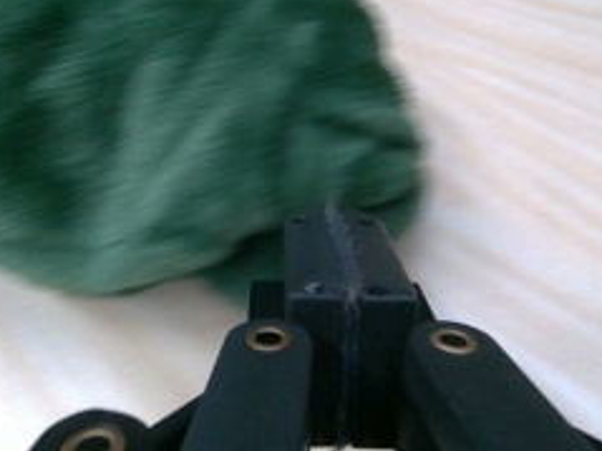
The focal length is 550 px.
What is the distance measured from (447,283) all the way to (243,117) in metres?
0.09

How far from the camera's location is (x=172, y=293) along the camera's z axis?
6.85 inches

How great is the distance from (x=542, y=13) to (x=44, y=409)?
24.1 centimetres

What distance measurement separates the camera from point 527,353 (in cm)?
15.5

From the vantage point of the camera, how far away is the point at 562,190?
0.603 feet

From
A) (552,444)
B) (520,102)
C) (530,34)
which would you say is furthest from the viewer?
(530,34)

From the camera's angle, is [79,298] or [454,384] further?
[79,298]

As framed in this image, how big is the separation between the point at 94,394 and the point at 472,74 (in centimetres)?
17.8

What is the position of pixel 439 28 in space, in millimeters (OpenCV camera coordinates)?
(59, -84, 234)

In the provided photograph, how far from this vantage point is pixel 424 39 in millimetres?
231

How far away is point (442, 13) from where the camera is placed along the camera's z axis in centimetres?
24.0

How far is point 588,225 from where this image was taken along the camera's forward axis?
0.578ft

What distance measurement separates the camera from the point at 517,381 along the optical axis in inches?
2.48

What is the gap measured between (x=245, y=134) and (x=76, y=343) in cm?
9.5

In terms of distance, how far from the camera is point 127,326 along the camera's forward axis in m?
0.17

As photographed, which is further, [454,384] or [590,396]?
[590,396]

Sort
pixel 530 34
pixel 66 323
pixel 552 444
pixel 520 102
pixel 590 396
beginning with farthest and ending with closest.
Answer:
pixel 530 34, pixel 520 102, pixel 66 323, pixel 590 396, pixel 552 444

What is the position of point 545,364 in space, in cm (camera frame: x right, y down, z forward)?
(6.6, 3.8, 15.4)

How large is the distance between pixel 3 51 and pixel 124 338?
0.09 meters

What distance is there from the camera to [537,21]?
23.1cm

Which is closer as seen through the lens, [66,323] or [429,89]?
[66,323]

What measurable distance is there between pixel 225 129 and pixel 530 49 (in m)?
0.16

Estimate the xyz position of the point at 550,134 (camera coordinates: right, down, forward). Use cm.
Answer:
(8.8, -3.2, 19.7)
